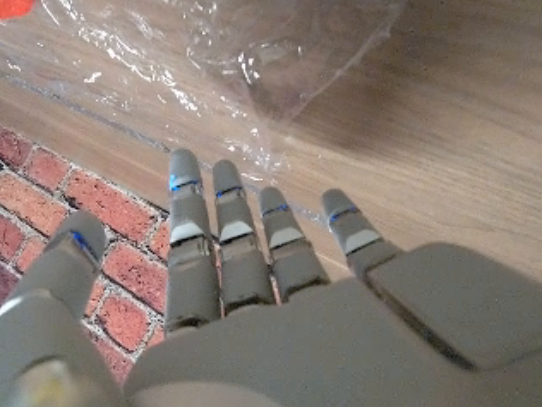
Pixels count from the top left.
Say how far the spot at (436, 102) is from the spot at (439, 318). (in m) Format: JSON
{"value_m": 0.078}
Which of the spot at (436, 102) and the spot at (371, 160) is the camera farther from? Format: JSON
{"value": "spot at (371, 160)"}
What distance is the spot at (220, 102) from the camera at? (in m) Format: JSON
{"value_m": 0.183}
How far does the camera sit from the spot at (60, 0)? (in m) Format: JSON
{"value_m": 0.171}
